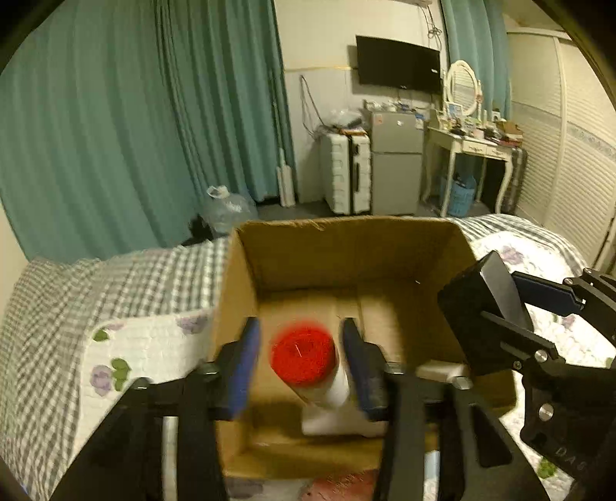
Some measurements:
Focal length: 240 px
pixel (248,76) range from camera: 1.41 metres.
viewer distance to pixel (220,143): 1.74 metres.
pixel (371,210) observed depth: 1.68 metres.
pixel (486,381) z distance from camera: 0.14 metres.
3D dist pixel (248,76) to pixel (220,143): 0.63 metres.
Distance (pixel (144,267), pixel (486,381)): 0.50 metres.
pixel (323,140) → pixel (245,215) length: 0.76 metres.
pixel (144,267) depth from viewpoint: 0.36 metres.
